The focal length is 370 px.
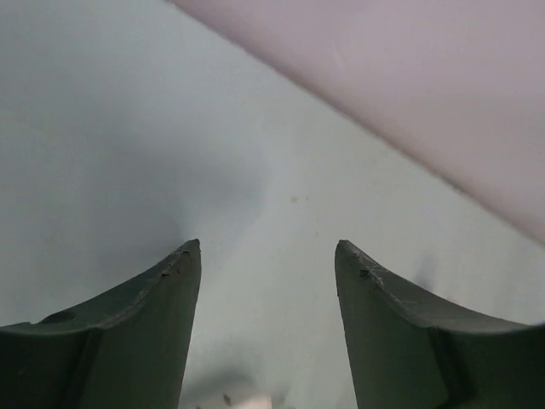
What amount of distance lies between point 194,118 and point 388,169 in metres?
0.132

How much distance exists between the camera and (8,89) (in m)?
0.113

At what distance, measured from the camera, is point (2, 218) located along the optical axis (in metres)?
0.114

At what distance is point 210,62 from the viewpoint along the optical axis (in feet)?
0.504

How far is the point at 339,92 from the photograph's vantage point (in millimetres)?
184

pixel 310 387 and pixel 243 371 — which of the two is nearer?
pixel 243 371

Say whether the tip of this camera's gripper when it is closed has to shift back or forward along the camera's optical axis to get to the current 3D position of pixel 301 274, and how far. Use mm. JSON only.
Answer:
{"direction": "forward", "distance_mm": 40}

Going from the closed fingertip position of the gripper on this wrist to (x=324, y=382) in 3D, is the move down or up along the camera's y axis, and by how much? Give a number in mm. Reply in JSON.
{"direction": "down", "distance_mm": 80}

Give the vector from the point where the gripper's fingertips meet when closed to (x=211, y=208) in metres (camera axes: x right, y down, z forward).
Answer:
(-0.024, -0.018, 0.008)

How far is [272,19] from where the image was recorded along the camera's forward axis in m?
0.142

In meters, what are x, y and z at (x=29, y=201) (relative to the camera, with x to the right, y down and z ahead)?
(-0.079, -0.001, 0.118)

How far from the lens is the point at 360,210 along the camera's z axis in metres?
0.215

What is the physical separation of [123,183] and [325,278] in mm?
116

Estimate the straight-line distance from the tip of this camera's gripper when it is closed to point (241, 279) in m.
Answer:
0.027

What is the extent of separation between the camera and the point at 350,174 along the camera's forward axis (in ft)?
0.683

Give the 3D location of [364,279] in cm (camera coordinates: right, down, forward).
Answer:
(2.5, 2.1, 10.2)

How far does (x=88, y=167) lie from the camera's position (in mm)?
128

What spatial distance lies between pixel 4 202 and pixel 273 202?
106 mm

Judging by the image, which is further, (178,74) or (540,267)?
(540,267)

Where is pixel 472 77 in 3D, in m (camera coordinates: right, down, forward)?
(0.083, -0.052, 0.151)

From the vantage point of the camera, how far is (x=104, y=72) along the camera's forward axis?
12.9cm

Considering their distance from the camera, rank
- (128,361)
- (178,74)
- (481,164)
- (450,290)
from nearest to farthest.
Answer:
(128,361) < (178,74) < (481,164) < (450,290)

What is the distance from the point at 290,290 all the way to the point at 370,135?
10.2cm

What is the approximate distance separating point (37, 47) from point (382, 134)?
0.176 meters

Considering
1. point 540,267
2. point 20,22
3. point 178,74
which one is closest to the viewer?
point 20,22

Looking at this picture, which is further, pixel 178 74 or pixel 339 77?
pixel 339 77

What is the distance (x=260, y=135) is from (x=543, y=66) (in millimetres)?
115
